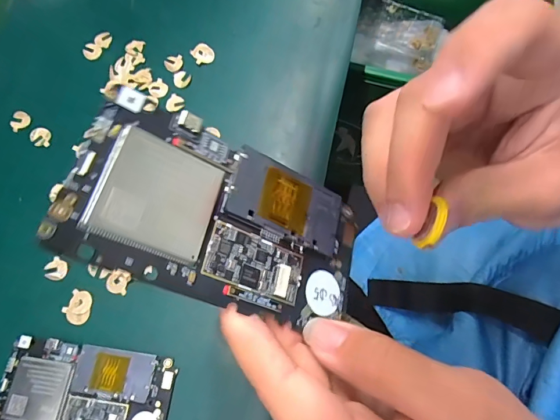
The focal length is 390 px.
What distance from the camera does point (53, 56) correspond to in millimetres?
384

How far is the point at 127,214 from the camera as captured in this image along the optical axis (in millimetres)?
133

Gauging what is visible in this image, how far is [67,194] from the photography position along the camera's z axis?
0.412 feet

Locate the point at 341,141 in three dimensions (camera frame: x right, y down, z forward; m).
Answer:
(0.121, -0.134, 0.766)

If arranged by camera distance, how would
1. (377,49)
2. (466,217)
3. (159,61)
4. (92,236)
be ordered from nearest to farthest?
(92,236)
(466,217)
(159,61)
(377,49)

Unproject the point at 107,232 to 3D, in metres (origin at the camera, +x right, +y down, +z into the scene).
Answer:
(-0.057, 0.008, 0.129)

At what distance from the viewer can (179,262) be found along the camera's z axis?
141mm

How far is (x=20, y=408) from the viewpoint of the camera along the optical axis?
278 mm

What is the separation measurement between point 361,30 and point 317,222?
59.3cm

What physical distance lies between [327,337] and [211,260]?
58mm

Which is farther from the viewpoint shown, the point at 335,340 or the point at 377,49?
the point at 377,49

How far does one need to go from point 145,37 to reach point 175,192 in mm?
317

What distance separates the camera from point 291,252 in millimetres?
170

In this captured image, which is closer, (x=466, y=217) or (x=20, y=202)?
(x=466, y=217)

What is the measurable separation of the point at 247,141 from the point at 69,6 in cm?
25.2

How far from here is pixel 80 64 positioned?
1.260 ft

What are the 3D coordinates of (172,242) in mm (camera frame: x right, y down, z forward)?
(-39, 12, 139)

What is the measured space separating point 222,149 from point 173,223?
40mm

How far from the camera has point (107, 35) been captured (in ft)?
1.297

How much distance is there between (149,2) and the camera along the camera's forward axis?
416 mm

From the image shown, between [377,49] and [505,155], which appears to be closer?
[505,155]

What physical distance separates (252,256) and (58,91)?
0.323 meters

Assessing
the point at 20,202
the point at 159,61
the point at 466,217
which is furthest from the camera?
the point at 159,61
